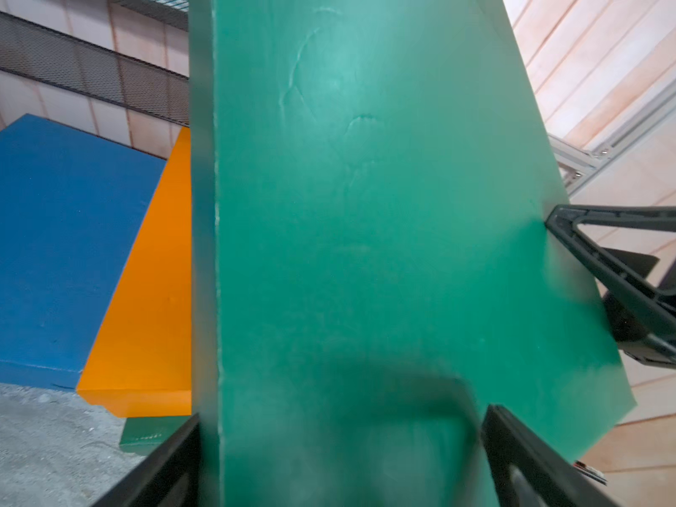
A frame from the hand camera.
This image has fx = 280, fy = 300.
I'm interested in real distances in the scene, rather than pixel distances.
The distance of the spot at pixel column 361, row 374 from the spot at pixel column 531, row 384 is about 9.4 cm.
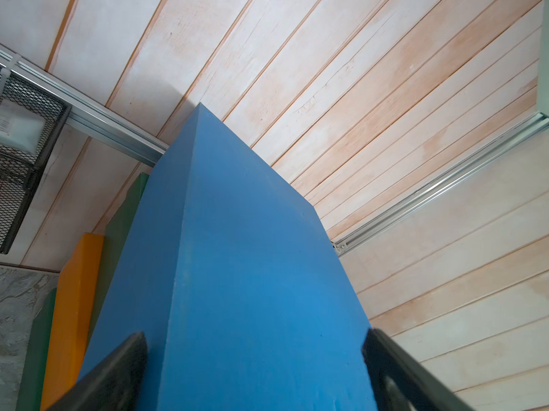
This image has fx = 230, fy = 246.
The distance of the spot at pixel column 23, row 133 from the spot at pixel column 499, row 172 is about 90.2 cm.
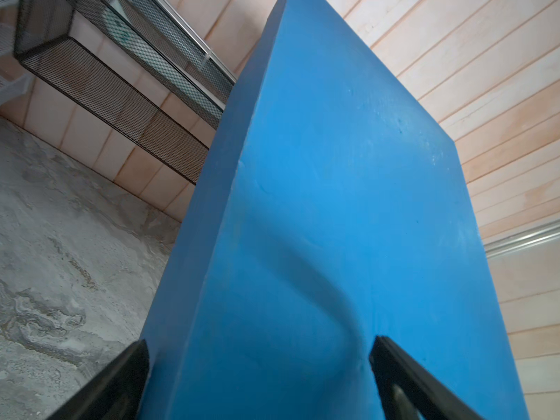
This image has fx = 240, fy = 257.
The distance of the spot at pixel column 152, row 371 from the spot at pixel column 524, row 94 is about 69.3 cm.
